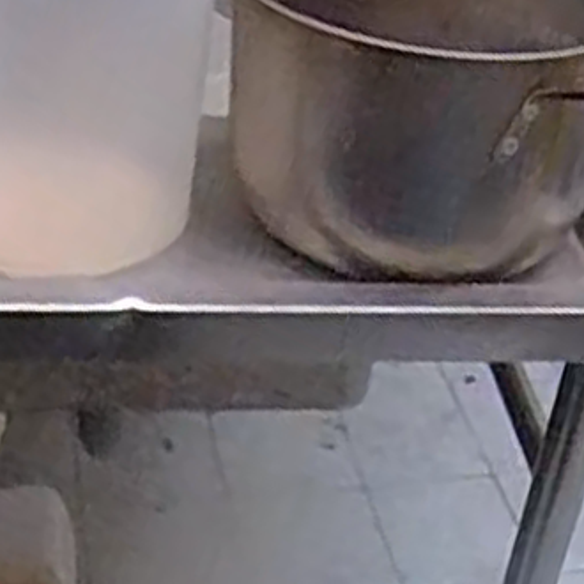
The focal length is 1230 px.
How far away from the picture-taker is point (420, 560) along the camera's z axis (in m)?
1.70

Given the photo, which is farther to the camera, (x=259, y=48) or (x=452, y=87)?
(x=259, y=48)

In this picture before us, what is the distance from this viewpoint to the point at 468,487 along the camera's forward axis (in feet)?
5.88

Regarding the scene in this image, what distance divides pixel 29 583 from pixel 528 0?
38.46 inches

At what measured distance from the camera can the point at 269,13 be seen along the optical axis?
675mm

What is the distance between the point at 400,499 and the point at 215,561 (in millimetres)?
295

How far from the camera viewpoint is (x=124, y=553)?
163.8 cm

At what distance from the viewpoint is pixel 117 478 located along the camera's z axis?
5.663 ft

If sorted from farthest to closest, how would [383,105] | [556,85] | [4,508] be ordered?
1. [4,508]
2. [383,105]
3. [556,85]

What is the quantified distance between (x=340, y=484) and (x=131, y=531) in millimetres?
331

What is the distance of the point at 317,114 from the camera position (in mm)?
720

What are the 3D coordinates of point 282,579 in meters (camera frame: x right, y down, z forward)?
(-0.011, 0.382, 1.660)

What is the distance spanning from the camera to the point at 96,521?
65.38 inches

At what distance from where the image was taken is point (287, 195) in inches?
29.73

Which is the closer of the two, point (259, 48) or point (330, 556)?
point (259, 48)

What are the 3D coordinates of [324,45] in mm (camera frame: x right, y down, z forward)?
(18, -135, 665)

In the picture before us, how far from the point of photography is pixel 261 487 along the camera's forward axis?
1804 millimetres

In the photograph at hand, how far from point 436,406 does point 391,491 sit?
17.3 cm

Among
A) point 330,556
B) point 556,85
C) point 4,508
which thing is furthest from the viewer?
point 330,556

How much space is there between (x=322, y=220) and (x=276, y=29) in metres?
0.12

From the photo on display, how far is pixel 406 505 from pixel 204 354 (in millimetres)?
1152

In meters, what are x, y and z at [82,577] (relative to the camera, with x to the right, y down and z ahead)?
(-0.262, 0.359, 1.591)

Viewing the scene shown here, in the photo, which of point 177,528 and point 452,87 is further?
point 177,528
